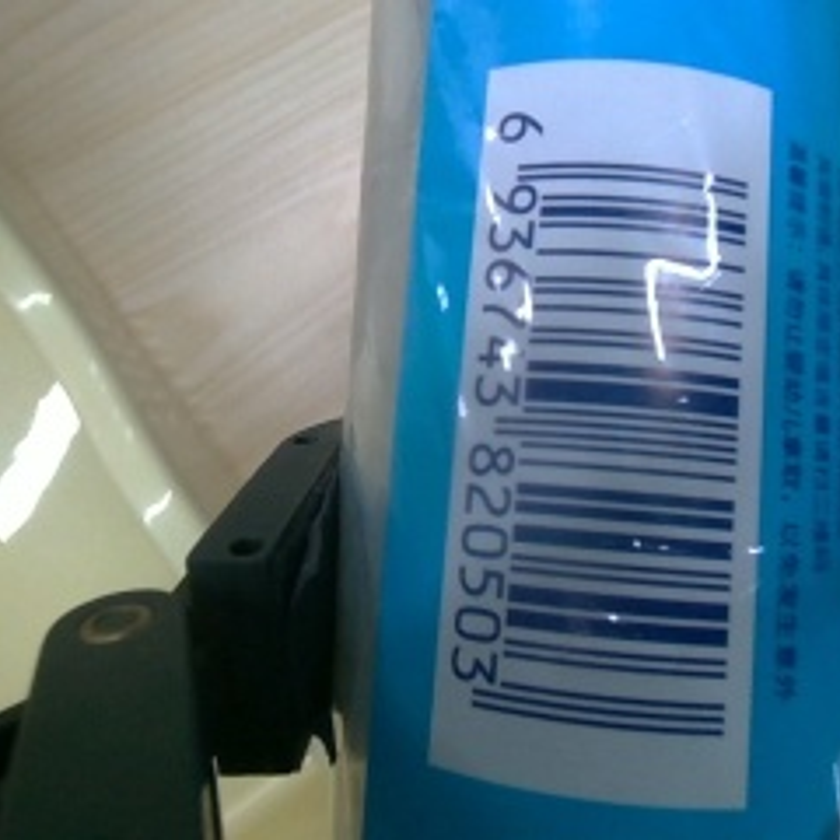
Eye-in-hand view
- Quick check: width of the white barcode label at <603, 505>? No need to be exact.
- 3 cm.
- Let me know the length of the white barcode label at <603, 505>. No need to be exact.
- 6 cm.
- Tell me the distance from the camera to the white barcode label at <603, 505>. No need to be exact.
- 6 cm.
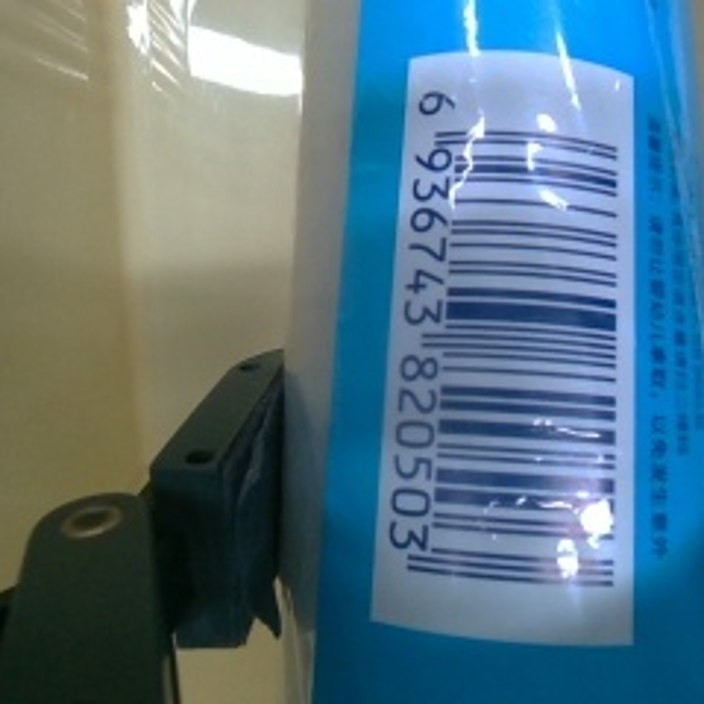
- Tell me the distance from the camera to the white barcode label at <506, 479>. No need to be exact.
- 6 cm.
